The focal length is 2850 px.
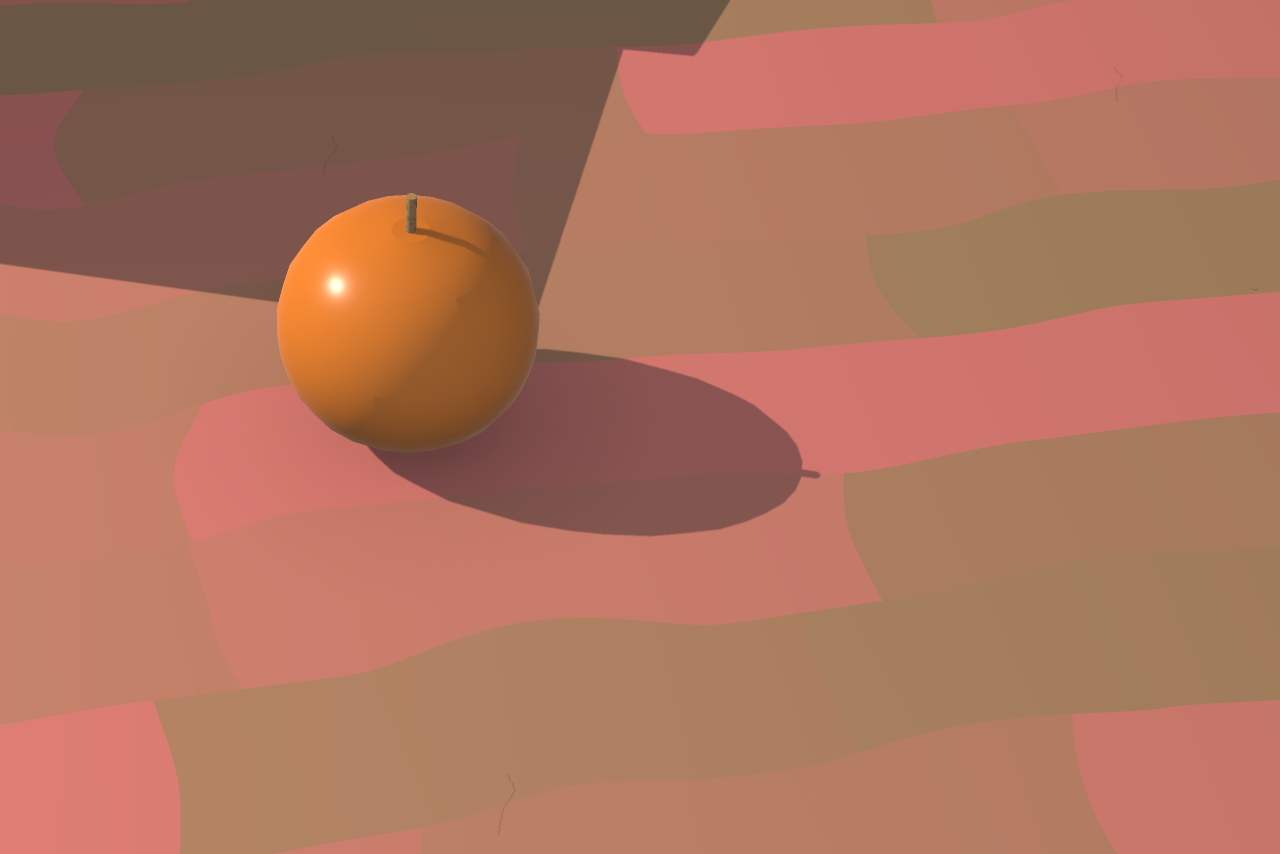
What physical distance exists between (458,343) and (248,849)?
0.429 feet

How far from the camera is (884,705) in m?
0.655

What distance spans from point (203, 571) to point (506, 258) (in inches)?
4.07

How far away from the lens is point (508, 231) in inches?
30.39

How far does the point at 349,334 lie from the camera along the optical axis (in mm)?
667

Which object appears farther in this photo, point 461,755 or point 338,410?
point 338,410

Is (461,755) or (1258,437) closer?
(461,755)

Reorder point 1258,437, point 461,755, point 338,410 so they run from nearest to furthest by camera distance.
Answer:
1. point 461,755
2. point 338,410
3. point 1258,437

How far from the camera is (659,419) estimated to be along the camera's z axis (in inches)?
28.39

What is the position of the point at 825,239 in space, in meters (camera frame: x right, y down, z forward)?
(0.051, -0.051, 0.779)

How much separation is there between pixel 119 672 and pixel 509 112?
0.235m

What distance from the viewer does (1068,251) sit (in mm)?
783

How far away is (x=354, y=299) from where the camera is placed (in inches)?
26.25

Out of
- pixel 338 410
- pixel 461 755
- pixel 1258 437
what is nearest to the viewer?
pixel 461 755

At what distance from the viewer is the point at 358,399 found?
2.206 feet

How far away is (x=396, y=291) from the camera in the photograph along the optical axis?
666 mm

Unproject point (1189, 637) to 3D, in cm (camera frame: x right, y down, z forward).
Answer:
(13.1, 5.0, 67.8)

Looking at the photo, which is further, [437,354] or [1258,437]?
[1258,437]

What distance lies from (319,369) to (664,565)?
95mm

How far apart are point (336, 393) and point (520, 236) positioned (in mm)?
113

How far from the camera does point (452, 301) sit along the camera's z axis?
668mm

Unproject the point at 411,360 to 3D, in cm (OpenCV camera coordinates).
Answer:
(-5.3, -1.6, 66.6)

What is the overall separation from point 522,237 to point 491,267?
0.311ft
